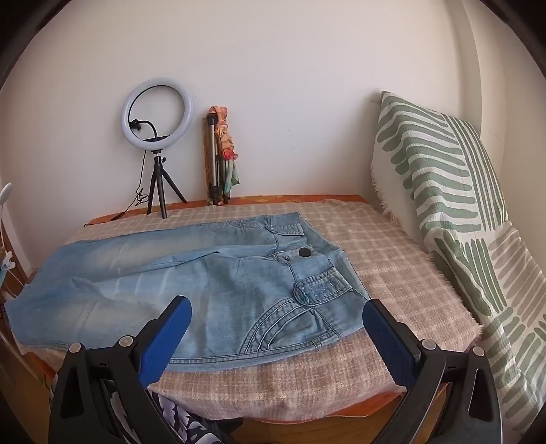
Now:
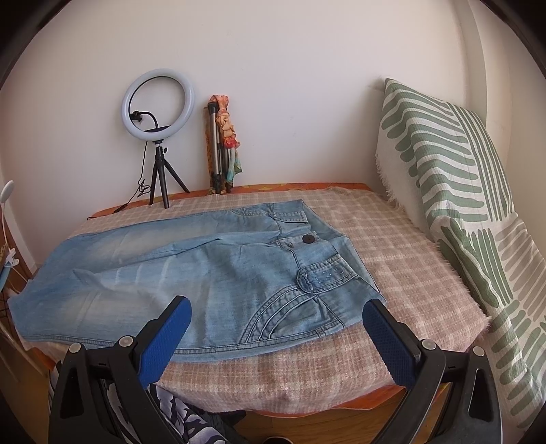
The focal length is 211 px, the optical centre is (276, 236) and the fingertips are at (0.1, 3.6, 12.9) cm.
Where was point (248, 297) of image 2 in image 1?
[247, 309]
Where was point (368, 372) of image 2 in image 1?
[362, 380]
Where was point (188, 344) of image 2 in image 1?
[189, 355]
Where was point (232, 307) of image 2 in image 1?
[231, 318]
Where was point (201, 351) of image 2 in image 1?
[202, 361]
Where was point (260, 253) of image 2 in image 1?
[258, 266]
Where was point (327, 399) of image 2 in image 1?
[323, 406]
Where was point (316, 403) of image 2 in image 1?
[312, 410]
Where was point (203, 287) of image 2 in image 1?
[203, 299]
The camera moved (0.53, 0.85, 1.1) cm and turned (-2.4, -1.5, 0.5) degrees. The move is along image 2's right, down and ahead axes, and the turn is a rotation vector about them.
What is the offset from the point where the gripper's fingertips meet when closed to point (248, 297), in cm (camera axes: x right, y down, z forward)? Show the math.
Same point in image 1: (247, 309)
Lens distortion: small
Corrected for the turn = (247, 309) rotated by (2.4, 1.5, -0.5) degrees = (254, 299)
Shift in x = 254 - 248 = 6 px, too small to triangulate
Depth: about 30.9 cm
Right of the camera: about -4.1 cm
Down from the camera: about 9.2 cm
From the fingertips = (right, down, depth) - fingertips = (-4.1, 9.2, 30.9) - (0.1, 3.6, 12.9) = (-4.2, 5.6, 18.0) cm
Would the fingertips close on that exact spot? no
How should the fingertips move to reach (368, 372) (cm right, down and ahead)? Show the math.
Same point in image 1: (362, 380)
Lens distortion: too large to triangulate
Depth: about 21.6 cm
Right of the camera: about 12.2 cm
Down from the camera: about 17.9 cm
From the fingertips = (right, down, depth) - fingertips = (12.2, 17.9, 21.6) - (0.1, 3.6, 12.9) = (12.1, 14.3, 8.7) cm
Would the fingertips close on that exact spot? no
